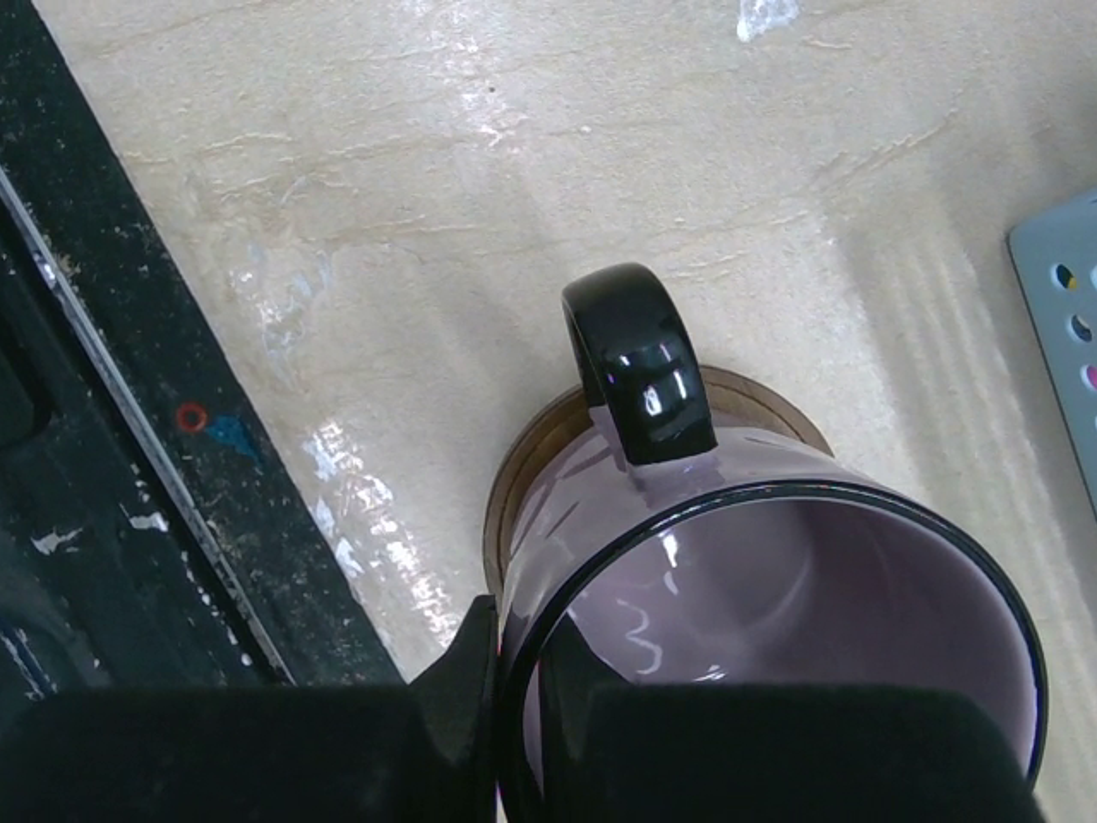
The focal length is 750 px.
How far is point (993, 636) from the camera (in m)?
0.12
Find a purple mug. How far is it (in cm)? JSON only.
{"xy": [736, 564], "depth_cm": 16.8}
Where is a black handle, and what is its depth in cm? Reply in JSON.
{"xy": [629, 335], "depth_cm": 11.3}
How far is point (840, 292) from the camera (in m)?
0.22
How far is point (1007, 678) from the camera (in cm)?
11.8
